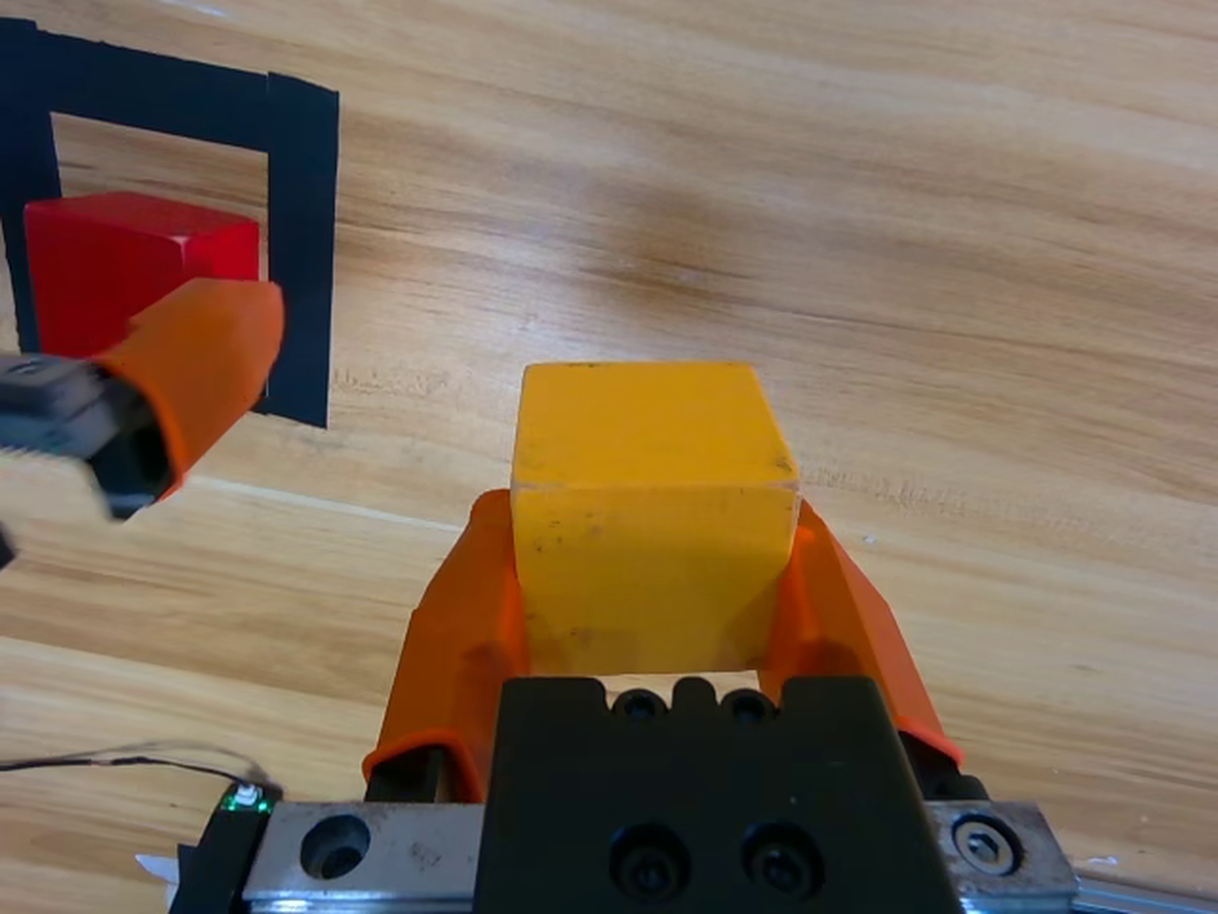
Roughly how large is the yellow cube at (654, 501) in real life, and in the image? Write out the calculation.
Actual size ≈ 5.4 cm
Edges: (653, 365), (657, 671)
Size in the image = sqrt((657 - 653)^2 + (671 - 365)^2) = 306 px
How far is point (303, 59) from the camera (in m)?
0.200
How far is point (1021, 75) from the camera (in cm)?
19.2
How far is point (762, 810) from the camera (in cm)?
6.8
